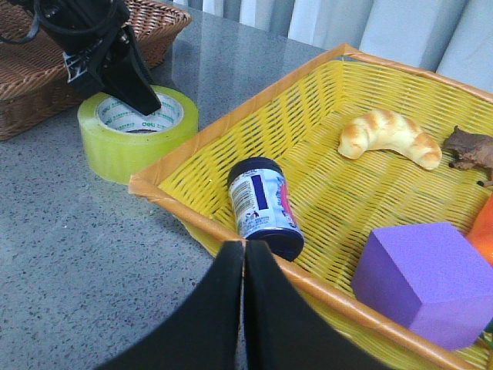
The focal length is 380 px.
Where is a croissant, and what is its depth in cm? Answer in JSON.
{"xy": [380, 129], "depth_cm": 41.7}
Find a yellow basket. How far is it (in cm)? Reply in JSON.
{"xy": [341, 196], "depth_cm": 37.1}
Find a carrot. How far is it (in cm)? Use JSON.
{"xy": [480, 235], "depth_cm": 30.1}
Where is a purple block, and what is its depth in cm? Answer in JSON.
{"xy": [420, 274], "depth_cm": 22.8}
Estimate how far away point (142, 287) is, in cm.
27.9
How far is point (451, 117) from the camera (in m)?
0.47
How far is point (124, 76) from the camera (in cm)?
33.3
